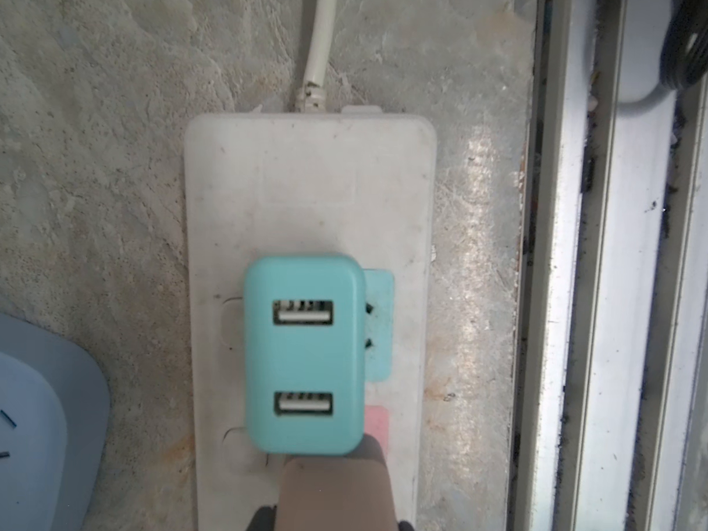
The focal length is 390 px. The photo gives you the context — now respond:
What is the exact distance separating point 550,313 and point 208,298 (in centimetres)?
12.8

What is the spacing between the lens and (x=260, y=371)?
0.257ft

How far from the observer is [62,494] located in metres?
0.128

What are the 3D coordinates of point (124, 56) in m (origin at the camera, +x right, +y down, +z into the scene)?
(-0.086, -0.072, 0.146)

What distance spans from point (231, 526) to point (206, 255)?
89 mm

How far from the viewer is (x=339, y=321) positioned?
0.079m

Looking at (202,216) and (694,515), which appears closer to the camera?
(202,216)

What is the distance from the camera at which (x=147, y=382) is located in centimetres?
15.3

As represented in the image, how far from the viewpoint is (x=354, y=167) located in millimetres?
122

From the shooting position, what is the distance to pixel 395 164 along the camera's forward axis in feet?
0.401

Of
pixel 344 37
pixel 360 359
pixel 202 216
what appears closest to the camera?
pixel 360 359

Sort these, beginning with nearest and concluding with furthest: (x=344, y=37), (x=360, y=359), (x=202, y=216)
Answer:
1. (x=360, y=359)
2. (x=202, y=216)
3. (x=344, y=37)

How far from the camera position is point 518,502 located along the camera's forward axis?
6.39 inches

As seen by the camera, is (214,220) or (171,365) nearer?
(214,220)

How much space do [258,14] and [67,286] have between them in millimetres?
123

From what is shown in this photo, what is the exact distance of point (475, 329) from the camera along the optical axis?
158 millimetres

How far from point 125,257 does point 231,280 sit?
0.196ft

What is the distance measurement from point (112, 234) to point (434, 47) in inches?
5.47

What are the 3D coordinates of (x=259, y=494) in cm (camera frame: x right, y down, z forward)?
(-3.3, 7.5, 12.7)

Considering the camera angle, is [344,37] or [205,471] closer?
[205,471]

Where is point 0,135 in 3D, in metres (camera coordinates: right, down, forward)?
(-0.138, -0.047, 0.146)

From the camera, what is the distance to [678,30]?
0.451 ft

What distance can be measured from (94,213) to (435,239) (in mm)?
134
